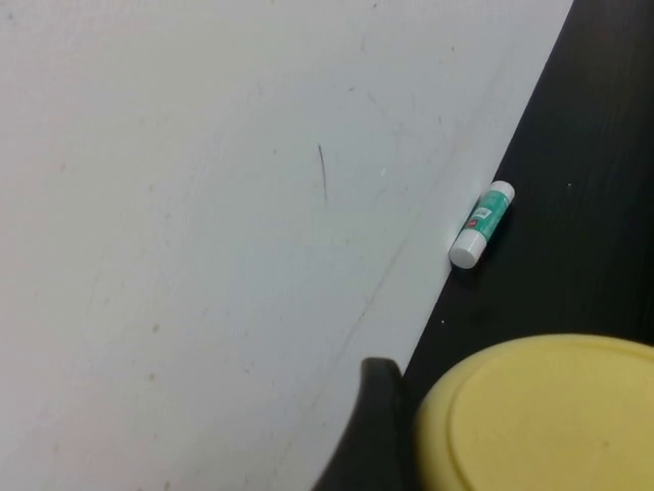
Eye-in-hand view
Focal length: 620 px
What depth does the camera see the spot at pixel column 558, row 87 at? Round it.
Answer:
Somewhere near 59 centimetres.
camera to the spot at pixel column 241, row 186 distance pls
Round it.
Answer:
I'd say 25 centimetres.
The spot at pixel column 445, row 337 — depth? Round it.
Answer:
43 centimetres from the camera.
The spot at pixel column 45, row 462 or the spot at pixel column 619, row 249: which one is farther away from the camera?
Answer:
That's the spot at pixel column 619, row 249.
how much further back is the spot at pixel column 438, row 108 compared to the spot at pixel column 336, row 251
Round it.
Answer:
9 centimetres behind.
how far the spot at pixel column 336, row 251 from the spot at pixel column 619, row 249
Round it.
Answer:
I'd say 25 centimetres.
